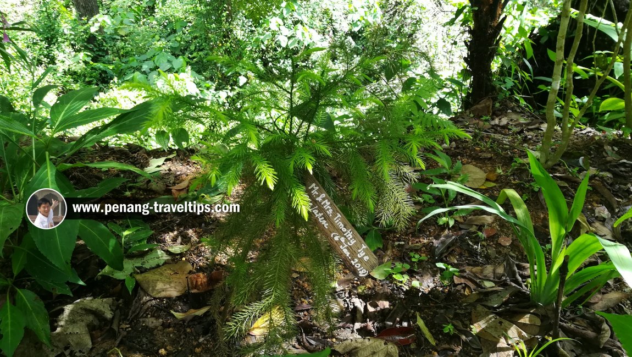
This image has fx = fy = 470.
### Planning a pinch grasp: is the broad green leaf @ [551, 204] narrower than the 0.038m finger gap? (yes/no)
No.

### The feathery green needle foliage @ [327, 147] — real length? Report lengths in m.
My estimate is 0.98m.

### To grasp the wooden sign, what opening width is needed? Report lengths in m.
Maybe 0.08m.

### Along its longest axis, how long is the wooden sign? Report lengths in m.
That's around 0.33m.

